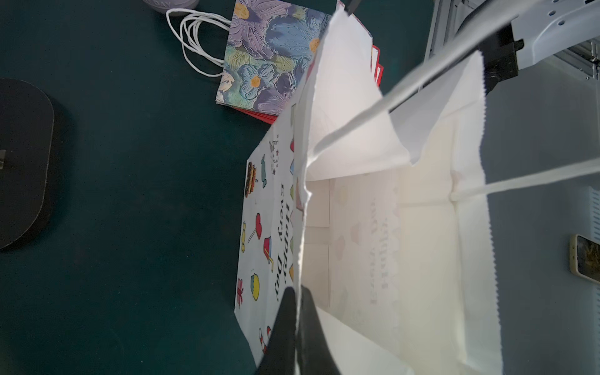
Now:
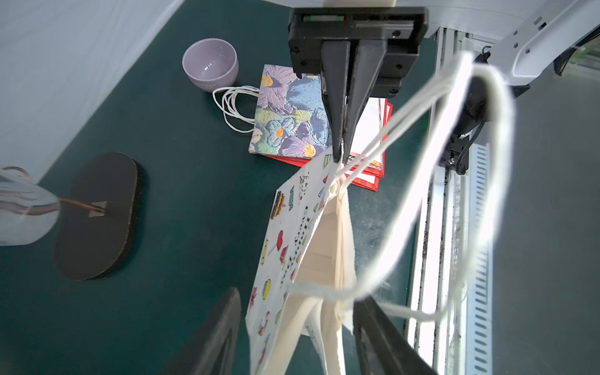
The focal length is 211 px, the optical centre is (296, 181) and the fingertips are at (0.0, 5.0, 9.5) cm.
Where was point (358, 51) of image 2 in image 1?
out of view
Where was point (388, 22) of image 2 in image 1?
out of view
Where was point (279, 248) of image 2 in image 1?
[259, 236]
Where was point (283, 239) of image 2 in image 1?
[262, 226]
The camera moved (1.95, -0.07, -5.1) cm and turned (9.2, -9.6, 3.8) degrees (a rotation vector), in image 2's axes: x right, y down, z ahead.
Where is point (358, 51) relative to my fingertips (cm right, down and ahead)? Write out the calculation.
Match in image 1: out of view, so can't triangulate
Depth by eye ~ 15.2 cm
Right of the camera ~ 4.5 cm
Down from the camera ~ -8.7 cm
Offset = (right, down, depth) - fingertips = (4.5, -8.7, 15.2) - (0.0, 5.0, 9.5) = (4.5, -13.7, 5.7) cm
Between the fingers? no
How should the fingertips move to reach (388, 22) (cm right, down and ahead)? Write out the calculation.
Match in image 1: out of view, so can't triangulate
Depth by eye ~ 15.4 cm
Right of the camera ~ 6.7 cm
Down from the camera ~ -10.9 cm
Offset = (right, down, depth) - fingertips = (6.7, -10.9, 15.4) - (0.0, 5.0, 9.5) = (6.7, -15.9, 5.9) cm
Between the fingers? no
